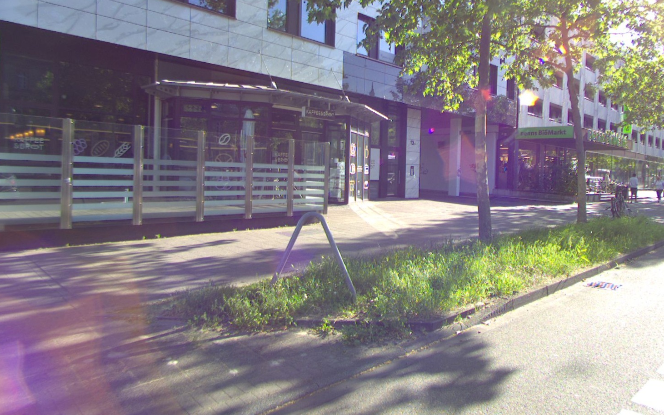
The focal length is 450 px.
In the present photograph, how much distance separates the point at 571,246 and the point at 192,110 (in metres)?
10.2

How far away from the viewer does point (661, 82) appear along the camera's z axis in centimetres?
2519

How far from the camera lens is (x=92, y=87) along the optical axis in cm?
1325

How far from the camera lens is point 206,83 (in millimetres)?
12404

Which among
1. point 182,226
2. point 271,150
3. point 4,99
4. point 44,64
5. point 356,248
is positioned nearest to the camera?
point 356,248

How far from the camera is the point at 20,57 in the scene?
11.6 metres

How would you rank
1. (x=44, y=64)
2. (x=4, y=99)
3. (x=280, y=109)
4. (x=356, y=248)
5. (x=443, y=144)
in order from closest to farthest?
(x=356, y=248) < (x=4, y=99) < (x=44, y=64) < (x=280, y=109) < (x=443, y=144)

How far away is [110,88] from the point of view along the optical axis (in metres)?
13.5

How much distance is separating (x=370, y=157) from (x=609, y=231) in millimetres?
10097

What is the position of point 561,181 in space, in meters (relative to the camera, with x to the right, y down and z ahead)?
(12.65, -1.37, 24.44)

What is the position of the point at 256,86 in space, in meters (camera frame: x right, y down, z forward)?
(-2.17, -3.35, 12.82)

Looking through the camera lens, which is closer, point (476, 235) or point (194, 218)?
point (476, 235)

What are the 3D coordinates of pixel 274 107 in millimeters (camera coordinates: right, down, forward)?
(-1864, -3118, 14588)

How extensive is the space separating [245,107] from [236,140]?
3.22 feet

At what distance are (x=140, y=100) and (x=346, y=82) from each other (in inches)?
281

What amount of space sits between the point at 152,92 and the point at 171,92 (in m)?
0.88

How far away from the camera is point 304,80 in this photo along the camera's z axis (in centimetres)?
1544

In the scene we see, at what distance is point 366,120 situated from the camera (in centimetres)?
1734

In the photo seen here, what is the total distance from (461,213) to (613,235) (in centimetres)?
617

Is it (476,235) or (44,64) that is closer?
(476,235)

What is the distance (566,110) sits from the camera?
122 feet

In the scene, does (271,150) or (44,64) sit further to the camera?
(271,150)

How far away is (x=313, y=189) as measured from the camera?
455 inches
